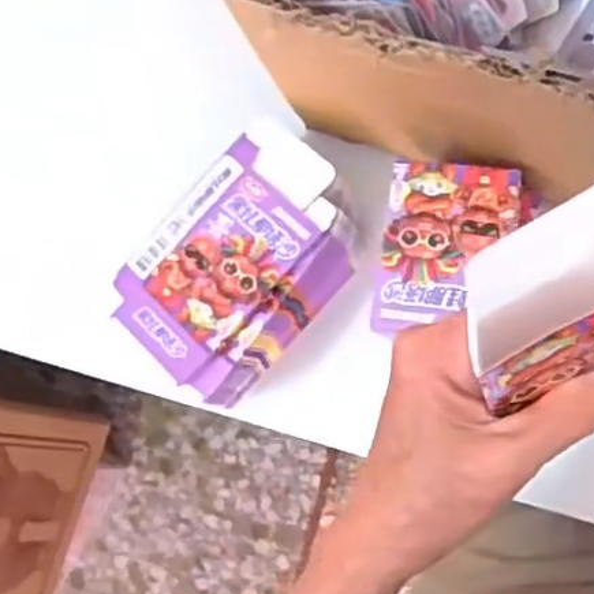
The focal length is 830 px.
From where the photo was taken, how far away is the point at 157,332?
1.542ft

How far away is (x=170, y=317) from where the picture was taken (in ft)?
1.54

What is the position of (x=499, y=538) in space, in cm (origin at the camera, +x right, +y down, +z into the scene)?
(13.4, 16.0, 52.2)

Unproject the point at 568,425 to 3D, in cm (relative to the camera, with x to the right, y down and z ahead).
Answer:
(9.3, 4.4, 27.1)

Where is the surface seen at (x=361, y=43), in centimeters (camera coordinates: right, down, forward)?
(2.9, -10.6, 36.6)

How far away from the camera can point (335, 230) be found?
1.536 feet

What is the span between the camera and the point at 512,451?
272 mm

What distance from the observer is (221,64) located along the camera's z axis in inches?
24.48

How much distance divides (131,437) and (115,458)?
0.118 feet

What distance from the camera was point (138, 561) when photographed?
1159mm

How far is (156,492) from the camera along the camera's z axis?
1.19 m

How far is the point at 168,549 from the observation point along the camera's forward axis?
1.17 m

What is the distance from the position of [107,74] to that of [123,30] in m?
0.04

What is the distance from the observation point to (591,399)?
27.3cm

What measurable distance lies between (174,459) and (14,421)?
32.4cm

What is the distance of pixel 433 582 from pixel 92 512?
744mm

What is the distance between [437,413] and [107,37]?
0.44m
